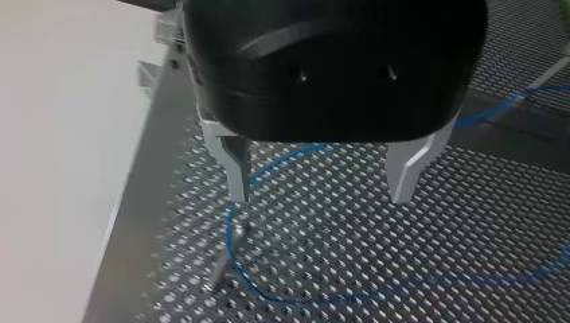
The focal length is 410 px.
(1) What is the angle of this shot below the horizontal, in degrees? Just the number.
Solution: 56
